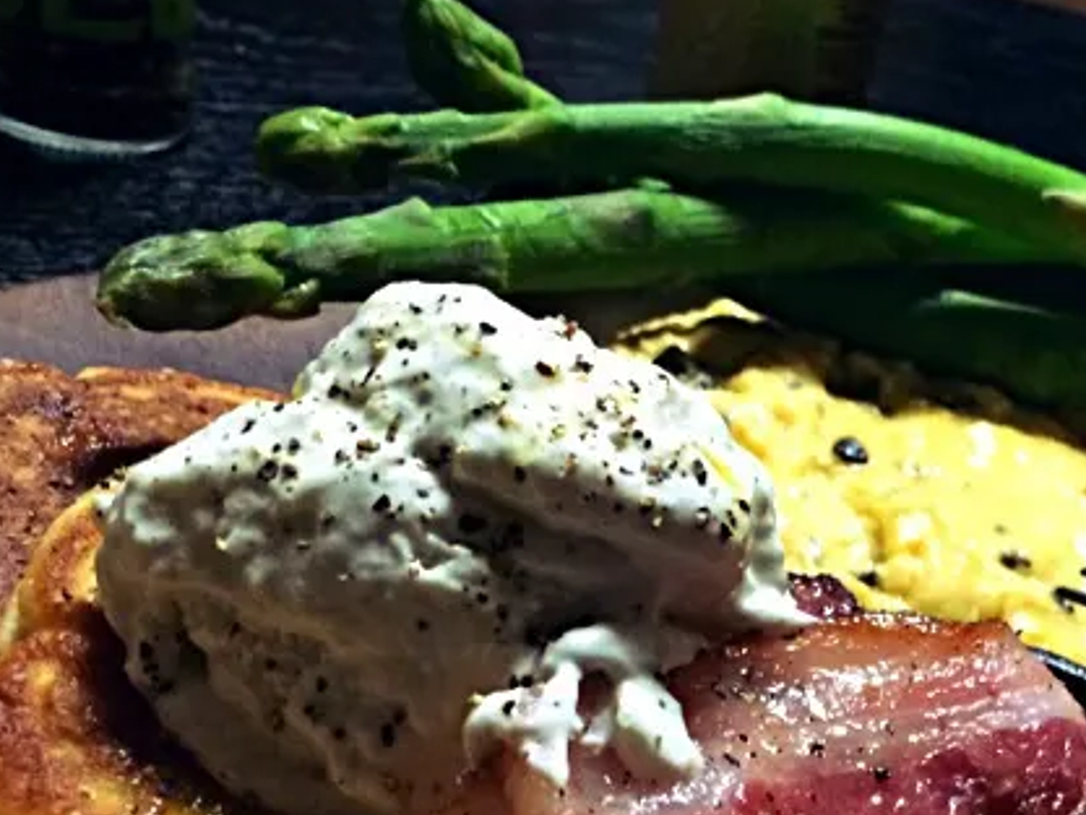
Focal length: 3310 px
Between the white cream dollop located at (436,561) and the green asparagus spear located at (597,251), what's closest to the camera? The white cream dollop.
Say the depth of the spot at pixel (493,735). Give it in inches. Estimated at 14.3in.
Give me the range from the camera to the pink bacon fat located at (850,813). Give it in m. Depth: 0.374m.
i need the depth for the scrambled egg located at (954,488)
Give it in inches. I'd estimate 18.4in.
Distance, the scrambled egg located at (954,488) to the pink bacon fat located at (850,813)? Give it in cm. They're about 10.4cm apart.
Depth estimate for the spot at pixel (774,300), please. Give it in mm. Its depth is about 494mm.
